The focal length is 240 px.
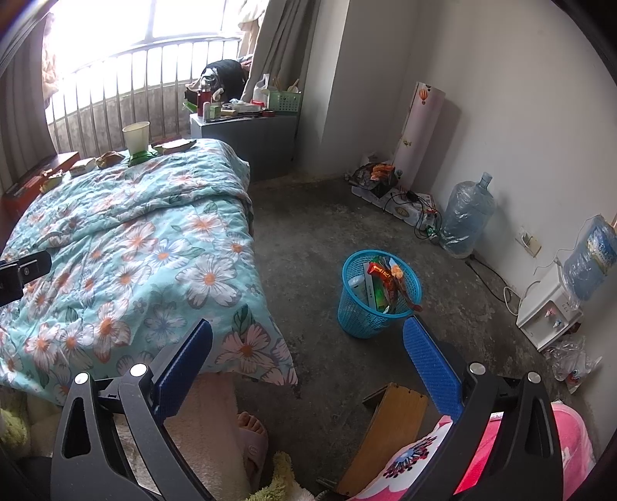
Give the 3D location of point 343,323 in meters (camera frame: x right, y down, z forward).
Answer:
(0.125, 0.233, 0.768)

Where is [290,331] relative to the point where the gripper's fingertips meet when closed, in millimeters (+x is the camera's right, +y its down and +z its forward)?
(-52, 220, 628)

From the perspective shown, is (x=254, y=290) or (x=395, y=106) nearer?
(x=254, y=290)

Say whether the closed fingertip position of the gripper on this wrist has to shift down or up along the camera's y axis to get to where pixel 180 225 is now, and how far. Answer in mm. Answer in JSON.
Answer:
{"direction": "up", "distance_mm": 78}

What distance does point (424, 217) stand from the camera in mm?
1244

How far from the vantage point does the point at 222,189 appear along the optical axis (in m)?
0.38

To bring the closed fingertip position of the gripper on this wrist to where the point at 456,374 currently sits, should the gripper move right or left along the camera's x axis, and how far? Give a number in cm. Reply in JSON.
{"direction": "right", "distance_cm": 5.1}

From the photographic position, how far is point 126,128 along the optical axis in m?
0.41

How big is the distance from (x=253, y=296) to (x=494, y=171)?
1473 mm

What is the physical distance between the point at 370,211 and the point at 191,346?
4.425 feet

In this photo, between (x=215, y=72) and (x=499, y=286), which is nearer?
(x=499, y=286)

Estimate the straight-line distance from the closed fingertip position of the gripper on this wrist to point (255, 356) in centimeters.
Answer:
14.1

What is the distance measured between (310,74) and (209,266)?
4.812 feet

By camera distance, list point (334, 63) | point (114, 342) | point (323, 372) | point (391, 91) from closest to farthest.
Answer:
point (114, 342) < point (323, 372) < point (334, 63) < point (391, 91)

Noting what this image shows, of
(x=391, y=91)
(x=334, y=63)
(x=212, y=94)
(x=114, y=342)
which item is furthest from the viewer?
(x=391, y=91)

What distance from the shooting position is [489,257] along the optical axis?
1.17m

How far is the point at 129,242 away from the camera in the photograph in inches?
10.74

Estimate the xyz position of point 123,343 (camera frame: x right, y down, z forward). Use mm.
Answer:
(-190, 93, 179)

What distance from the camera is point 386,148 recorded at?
1.60 m

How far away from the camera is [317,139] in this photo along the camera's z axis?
133.1 centimetres

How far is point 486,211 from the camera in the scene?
97.9 centimetres

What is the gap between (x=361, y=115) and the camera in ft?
4.30

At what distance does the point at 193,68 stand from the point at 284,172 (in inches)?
62.79

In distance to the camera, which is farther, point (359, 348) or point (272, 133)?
point (272, 133)

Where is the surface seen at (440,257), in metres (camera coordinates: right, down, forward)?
(0.726, 0.017, 1.140)

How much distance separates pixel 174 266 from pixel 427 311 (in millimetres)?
934

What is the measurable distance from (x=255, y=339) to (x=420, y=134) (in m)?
1.42
